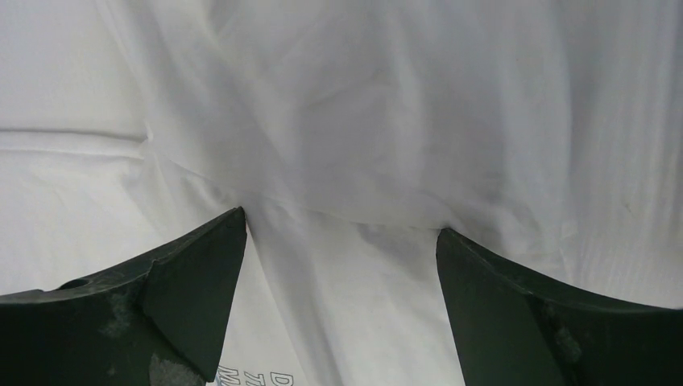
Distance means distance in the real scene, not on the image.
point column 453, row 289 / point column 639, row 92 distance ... 3.9 inches
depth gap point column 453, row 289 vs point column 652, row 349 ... 3.0 inches
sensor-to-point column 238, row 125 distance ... 5.9 inches
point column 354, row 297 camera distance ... 6.7 inches
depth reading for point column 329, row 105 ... 5.5 inches
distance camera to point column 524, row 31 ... 4.8 inches
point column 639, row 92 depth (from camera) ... 4.9 inches
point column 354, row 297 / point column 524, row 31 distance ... 5.2 inches
